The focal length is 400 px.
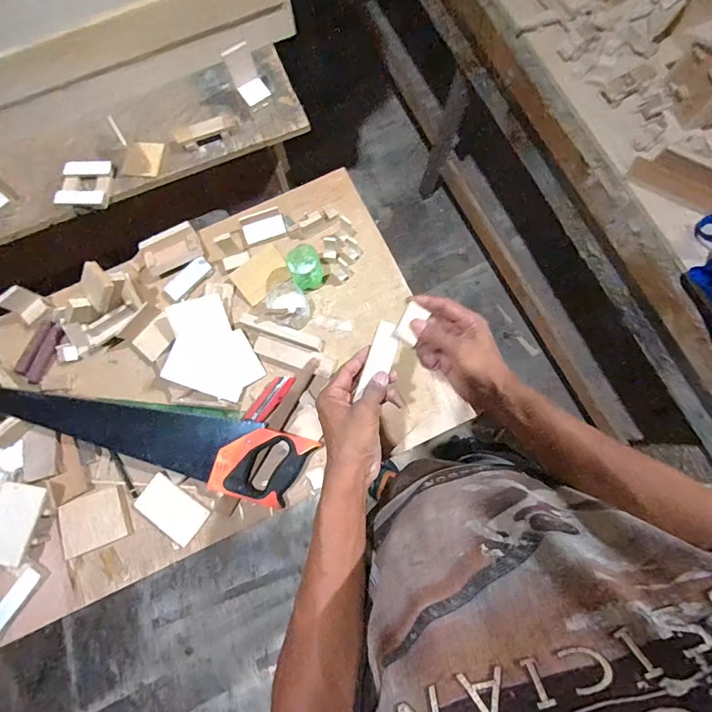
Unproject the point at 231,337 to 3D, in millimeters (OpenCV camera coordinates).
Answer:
(-214, -31, 685)

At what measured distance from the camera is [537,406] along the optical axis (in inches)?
16.27

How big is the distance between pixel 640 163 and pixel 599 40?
0.900 feet

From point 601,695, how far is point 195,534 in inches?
23.03

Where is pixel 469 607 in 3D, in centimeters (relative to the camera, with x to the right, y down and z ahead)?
(7.1, 15.8, 24.9)

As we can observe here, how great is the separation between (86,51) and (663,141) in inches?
41.93

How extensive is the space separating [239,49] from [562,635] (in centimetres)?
91.2

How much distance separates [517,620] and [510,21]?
1083mm

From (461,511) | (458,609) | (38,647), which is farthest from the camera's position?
(38,647)

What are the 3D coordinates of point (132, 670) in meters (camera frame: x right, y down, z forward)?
(-0.694, 0.975, 1.231)

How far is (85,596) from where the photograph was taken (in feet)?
1.97

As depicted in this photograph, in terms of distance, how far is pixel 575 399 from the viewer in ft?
4.10

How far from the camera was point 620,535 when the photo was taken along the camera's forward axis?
0.27 metres

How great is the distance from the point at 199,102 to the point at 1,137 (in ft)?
1.16

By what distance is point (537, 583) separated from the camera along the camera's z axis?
9.97 inches

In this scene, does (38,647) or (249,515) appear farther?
(38,647)

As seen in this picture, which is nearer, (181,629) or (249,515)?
(249,515)

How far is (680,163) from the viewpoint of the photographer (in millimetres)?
733

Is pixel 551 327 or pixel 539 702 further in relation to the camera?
pixel 551 327

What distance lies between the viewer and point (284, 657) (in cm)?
34.2

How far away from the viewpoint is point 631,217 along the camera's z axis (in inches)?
29.92

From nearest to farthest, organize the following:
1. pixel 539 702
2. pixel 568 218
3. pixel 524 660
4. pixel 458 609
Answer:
pixel 539 702, pixel 524 660, pixel 458 609, pixel 568 218

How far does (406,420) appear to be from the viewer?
64.2 centimetres
